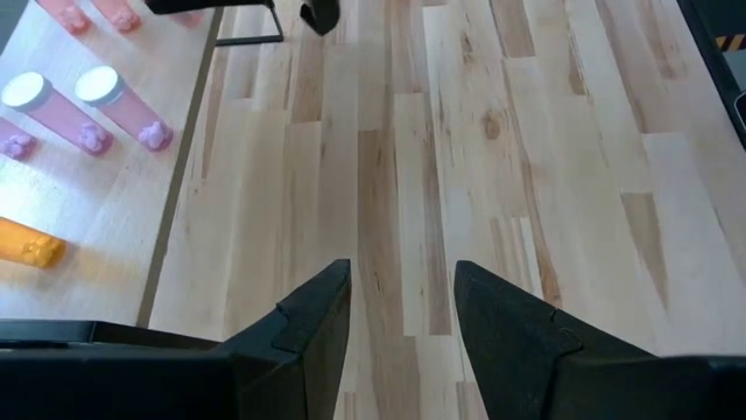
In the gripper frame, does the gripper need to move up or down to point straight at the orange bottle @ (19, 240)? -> down
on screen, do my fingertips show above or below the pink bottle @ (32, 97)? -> below
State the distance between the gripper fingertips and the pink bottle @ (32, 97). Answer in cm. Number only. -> 26.3
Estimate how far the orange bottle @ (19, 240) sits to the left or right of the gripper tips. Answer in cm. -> 25.5 to the left
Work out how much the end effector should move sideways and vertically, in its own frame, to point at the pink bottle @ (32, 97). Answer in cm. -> 21.8 to the left, then 4.4 up
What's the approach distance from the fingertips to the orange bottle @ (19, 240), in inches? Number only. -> 5.4
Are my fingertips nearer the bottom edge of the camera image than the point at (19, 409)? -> no
